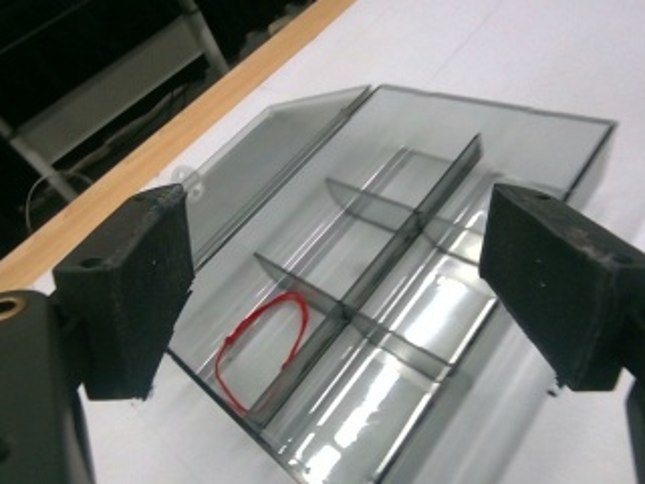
**Question:** What's the camera's distance to the surface at (377, 107) in metres?
**Answer:** Estimated at 0.257 m.

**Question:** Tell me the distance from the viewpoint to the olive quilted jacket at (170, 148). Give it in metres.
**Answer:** I can't tell, because I don't see any olive quilted jacket.

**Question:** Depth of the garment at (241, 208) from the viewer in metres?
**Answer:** I don't see the garment anywhere in the frame.

**Question:** For the surface at (619, 53) and the surface at (263, 325), whose distance to the camera is larger?
**Answer:** Farther: the surface at (619, 53)

